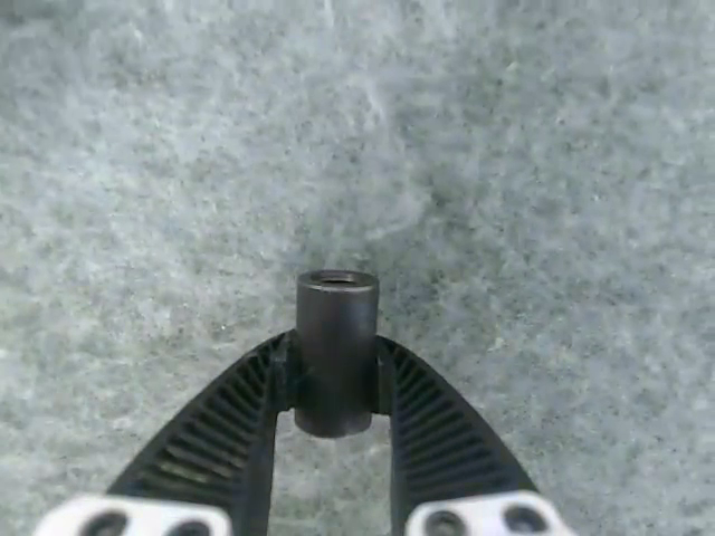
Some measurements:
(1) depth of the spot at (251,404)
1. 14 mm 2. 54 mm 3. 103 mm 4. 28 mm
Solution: 3
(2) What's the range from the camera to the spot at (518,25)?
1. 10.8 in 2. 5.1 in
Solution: 2
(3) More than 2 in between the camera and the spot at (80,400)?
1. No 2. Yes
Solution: 2
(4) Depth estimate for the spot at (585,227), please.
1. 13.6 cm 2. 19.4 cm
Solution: 1
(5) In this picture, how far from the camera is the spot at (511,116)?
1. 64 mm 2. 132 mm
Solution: 2
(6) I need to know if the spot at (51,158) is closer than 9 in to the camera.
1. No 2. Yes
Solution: 2
